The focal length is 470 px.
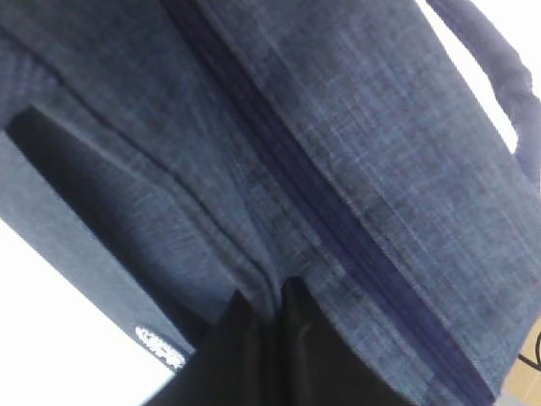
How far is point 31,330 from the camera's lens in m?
0.26

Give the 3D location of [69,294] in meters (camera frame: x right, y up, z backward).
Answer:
(-0.113, -0.051, -0.266)

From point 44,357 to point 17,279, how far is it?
0.152 feet

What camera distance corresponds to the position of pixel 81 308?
10.58 inches

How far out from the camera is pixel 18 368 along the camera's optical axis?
0.26 metres

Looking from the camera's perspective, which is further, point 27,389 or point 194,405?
point 27,389

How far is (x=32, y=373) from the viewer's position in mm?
261

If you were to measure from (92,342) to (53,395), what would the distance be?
34 mm

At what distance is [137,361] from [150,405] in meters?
0.23

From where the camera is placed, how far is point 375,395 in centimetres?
7.1

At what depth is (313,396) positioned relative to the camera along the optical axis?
0.07 m

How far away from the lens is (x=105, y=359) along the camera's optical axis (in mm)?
276

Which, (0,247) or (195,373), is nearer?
(195,373)

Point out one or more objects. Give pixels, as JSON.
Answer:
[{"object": "white logo", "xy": [161, 344]}]

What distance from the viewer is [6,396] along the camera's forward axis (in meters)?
0.26

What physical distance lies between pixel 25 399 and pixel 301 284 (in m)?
0.22

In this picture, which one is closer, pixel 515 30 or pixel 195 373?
pixel 195 373

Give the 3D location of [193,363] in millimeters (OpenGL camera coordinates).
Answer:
(-13, -27, -80)
